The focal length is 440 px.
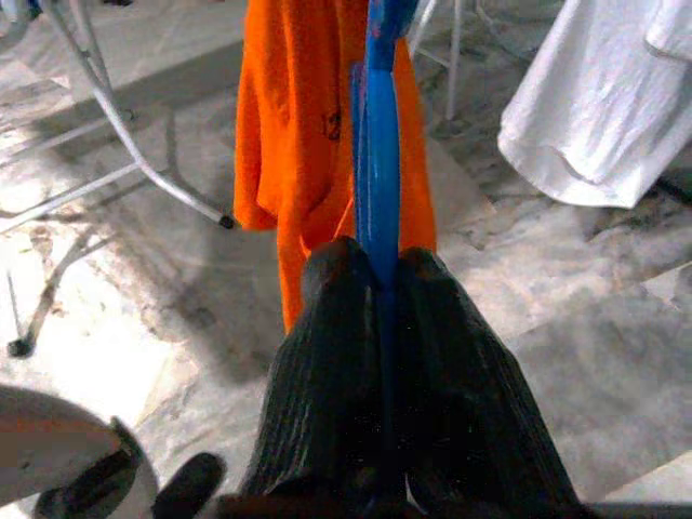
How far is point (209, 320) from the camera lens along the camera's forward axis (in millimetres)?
903

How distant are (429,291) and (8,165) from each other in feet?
4.750

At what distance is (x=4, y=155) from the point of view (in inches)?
46.85

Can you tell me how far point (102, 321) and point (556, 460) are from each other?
1009mm

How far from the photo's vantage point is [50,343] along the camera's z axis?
878 millimetres

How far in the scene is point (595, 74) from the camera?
0.720m

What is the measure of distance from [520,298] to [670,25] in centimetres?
52.6

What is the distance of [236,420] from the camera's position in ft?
2.579

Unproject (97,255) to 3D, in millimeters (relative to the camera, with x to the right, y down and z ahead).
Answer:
(-570, 4, 998)

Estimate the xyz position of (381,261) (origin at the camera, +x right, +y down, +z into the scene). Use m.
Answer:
(0.006, 0.001, 0.084)

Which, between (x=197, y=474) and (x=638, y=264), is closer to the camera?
(x=197, y=474)

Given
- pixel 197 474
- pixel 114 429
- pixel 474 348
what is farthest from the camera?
pixel 197 474

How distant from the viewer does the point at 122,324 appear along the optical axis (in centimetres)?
90.0

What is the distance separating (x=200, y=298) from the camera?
3.053 feet

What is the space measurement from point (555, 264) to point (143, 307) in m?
0.905

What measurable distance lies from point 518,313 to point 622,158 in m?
0.351

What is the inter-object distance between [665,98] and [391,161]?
849 mm

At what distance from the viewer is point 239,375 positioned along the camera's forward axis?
2.739 ft

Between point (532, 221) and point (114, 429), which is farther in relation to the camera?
point (532, 221)

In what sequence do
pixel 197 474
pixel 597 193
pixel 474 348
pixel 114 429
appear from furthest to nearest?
pixel 597 193 > pixel 197 474 > pixel 114 429 > pixel 474 348

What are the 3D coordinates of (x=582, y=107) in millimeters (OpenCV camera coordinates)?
(410, -256, 764)

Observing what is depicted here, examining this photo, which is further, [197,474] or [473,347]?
[197,474]

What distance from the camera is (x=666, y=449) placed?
2.474 feet
